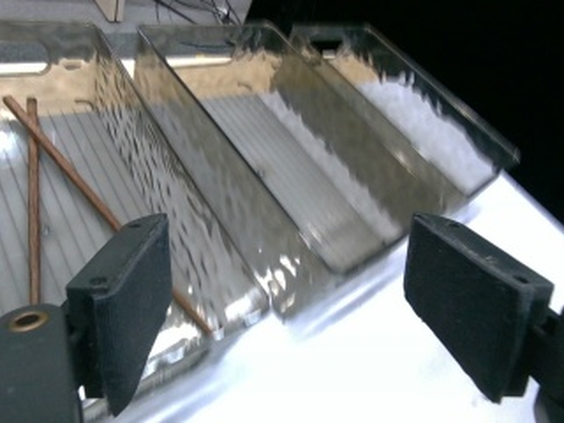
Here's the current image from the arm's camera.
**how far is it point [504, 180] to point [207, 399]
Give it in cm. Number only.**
52.1

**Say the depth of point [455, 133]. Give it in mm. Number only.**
482

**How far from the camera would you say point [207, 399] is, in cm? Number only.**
22.9

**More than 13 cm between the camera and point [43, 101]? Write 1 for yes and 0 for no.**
1

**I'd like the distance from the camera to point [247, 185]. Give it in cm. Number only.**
26.3

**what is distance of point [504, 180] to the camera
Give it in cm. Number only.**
56.6

